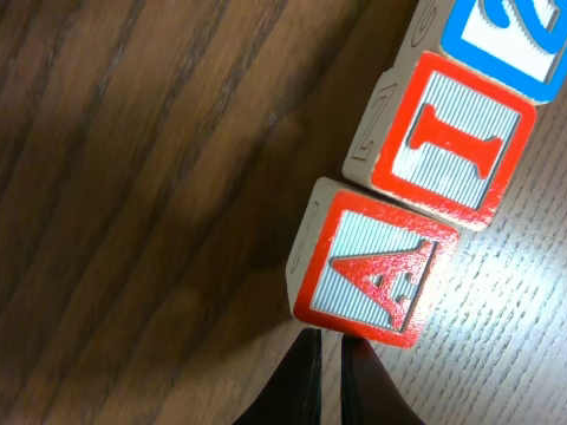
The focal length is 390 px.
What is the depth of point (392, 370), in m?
0.122
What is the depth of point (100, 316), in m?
0.105
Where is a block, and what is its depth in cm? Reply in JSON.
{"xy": [371, 249], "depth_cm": 8.2}
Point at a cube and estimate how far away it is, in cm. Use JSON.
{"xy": [516, 37], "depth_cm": 7.8}
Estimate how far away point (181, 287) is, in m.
0.107
